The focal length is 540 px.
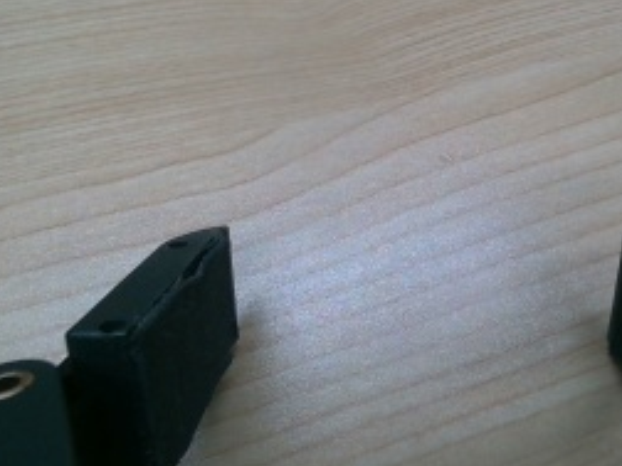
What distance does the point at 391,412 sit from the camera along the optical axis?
9.7 cm

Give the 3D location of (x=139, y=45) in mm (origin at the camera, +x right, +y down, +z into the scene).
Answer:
(-45, -50, 149)

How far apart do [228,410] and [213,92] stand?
3.10 inches

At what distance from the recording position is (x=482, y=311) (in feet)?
0.344

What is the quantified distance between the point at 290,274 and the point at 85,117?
6.8cm

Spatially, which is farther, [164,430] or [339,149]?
[339,149]

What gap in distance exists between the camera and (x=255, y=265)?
115mm

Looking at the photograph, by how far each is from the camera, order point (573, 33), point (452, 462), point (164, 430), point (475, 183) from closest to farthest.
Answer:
point (164, 430), point (452, 462), point (475, 183), point (573, 33)

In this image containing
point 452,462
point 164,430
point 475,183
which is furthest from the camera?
point 475,183

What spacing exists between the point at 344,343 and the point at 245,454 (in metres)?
0.027

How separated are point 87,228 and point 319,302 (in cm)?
5.4

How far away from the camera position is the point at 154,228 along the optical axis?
4.78 inches

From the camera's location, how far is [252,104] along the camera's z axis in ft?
0.447

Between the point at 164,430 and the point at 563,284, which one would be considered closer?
the point at 164,430

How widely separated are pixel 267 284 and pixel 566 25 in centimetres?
10.9

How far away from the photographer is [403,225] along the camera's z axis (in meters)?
0.116

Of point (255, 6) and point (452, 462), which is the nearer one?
point (452, 462)

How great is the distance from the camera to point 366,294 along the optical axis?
0.358 ft

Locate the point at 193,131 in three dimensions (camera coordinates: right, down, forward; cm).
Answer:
(-2.8, -2.4, 13.3)

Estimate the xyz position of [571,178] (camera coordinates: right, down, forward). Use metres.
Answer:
(0.060, -0.013, 0.118)

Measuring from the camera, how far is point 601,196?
11.5 centimetres

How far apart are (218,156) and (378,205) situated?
40mm

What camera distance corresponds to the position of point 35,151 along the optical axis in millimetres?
135
